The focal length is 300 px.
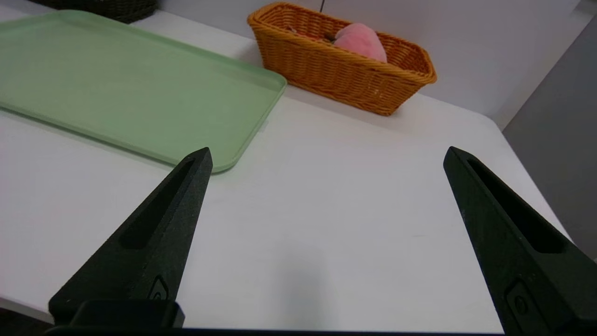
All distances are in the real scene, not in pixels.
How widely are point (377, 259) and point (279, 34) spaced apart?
1.054ft

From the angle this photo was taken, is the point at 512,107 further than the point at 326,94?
Yes

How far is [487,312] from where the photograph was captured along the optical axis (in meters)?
0.25

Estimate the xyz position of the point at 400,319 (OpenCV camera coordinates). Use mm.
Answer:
(76, 113, 228)

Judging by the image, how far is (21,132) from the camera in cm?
28.1

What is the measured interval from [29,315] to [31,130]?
0.621 feet

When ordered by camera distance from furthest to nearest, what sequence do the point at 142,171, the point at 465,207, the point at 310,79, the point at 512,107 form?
the point at 512,107
the point at 310,79
the point at 142,171
the point at 465,207

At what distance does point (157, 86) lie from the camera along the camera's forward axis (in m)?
0.40

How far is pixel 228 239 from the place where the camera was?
0.25 meters

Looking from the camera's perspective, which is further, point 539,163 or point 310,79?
point 539,163

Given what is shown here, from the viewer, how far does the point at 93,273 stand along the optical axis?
0.07m

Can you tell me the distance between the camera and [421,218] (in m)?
0.32

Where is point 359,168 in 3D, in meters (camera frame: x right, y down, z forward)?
(0.071, -0.002, 0.366)

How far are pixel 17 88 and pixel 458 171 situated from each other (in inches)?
17.07

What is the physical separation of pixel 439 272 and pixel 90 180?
318mm

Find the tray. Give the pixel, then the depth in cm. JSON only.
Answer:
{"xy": [116, 93], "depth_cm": 36.2}

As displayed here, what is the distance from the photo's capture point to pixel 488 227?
0.09 metres

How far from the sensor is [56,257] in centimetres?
20.4
